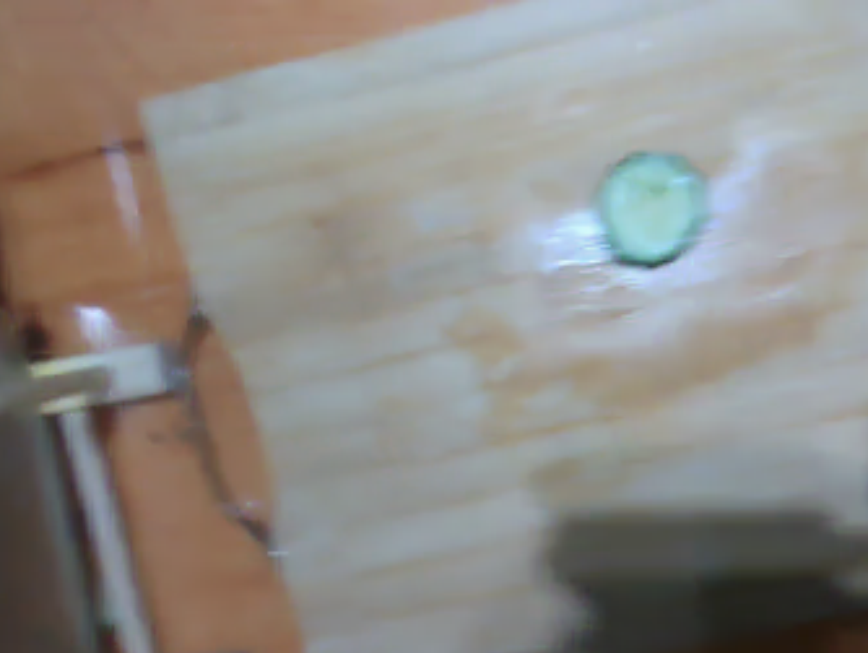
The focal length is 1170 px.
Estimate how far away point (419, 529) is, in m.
0.44
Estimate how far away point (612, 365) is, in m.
0.43
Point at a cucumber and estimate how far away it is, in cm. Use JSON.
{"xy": [651, 196], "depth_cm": 40.9}
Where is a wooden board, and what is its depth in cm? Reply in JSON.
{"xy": [622, 464], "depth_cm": 43.7}
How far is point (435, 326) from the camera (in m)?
0.43
